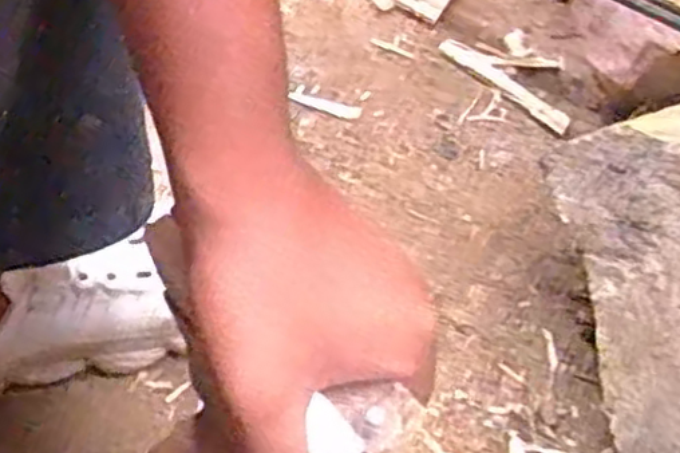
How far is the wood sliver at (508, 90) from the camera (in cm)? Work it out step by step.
Endpoints: (446, 39), (569, 126)
Real size ≈ 12.9 cm
Apparent size = √((569 - 446)² + (126 - 39)²) = 151 px
Focal length ≈ 880 px
Distance from the camera = focal length · real size / apparent size = 880 · 12.9 / 151 = 75.2 cm
